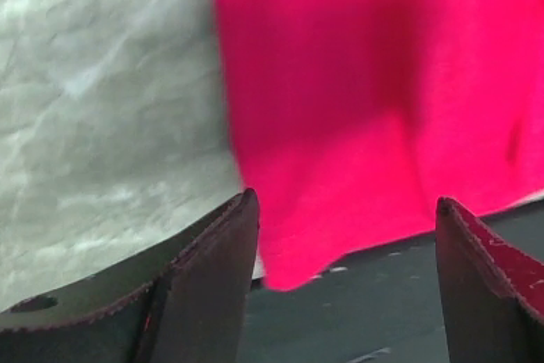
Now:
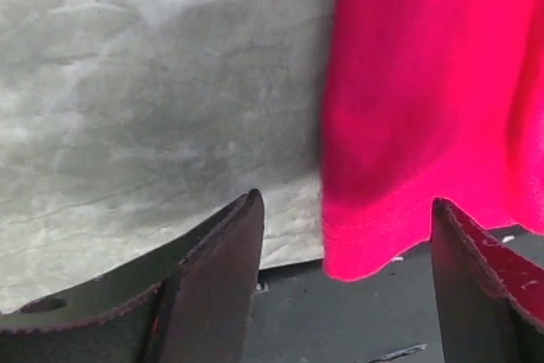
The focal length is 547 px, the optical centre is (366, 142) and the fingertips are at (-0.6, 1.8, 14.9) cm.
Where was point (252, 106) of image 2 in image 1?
[171, 150]
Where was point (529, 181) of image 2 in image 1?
[436, 185]
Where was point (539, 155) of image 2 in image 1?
[439, 159]
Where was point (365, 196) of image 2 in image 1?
[283, 214]
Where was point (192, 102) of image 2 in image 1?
[120, 152]
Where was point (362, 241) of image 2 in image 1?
[290, 253]
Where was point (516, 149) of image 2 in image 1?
[417, 155]
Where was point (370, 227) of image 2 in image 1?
[296, 239]
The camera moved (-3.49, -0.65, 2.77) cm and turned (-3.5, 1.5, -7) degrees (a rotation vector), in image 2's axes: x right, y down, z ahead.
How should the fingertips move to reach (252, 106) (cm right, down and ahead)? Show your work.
Same point in image 1: (171, 150)
Lens distortion: small
With the camera's turn undone = (171, 150) rotated by (3.5, -1.5, 7) degrees = (157, 92)
Disparity in x = 157 - 252 = -95 px
Pixels from centre = 157 - 366 = -209 px
Depth = (focal length * move right - pixels from centre * move ahead) / disparity = (547 * (-3.49) - (-209) * 2.77) / (-95) = (-1909.03 - (-578.93)) / (-95) = -1330.1 / (-95) = 14.0 cm
Right of the camera = (x - centre x) * depth / focal length = (252 - 366) * 14.0 / 547 = -2.9 cm
Down from the camera = (y - centre y) * depth / focal length = (106 - 142) * 14.0 / 547 = -0.9 cm
From the fingertips = (right, down, depth) - fingertips = (-2.9, -0.9, 14.0) - (-0.6, 1.8, 14.9) = (-2.3, -2.7, -0.9) cm
Between the fingers? no
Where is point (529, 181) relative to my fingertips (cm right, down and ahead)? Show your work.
Same point in image 1: (436, 185)
Lens distortion: small
With the camera's turn undone = (436, 185) rotated by (3.5, -1.5, 7) degrees = (418, 159)
Disparity in x = 418 - 529 = -111 px
Pixels from centre = 418 - 366 = 52 px
Depth = (focal length * move right - pixels from centre * move ahead) / disparity = (547 * (-3.49) - 52 * 2.77) / (-111) = (-1909.03 - 144.04) / (-111) = -2053.07 / (-111) = 18.5 cm
Right of the camera = (x - centre x) * depth / focal length = (529 - 366) * 18.5 / 547 = 5.5 cm
Down from the camera = (y - centre y) * depth / focal length = (181 - 142) * 18.5 / 547 = 1.3 cm
From the fingertips = (right, down, depth) - fingertips = (5.5, 1.3, 18.5) - (-0.6, 1.8, 14.9) = (6.1, -0.5, 3.6) cm
Between the fingers? no
